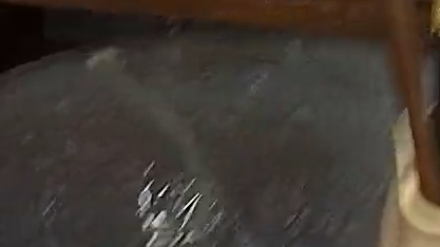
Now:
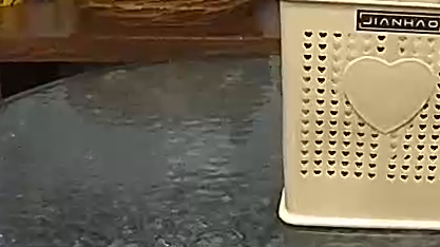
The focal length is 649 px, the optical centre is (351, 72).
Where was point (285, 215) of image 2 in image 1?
out of view
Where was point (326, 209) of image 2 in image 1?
out of view
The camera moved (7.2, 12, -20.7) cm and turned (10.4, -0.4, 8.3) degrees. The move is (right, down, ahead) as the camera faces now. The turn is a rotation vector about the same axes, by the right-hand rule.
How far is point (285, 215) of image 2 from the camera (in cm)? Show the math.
In image 1: out of view, so can't triangulate
Depth ≈ 43.9 cm
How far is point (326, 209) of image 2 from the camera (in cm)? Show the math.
In image 1: out of view, so can't triangulate
Depth ≈ 43.6 cm
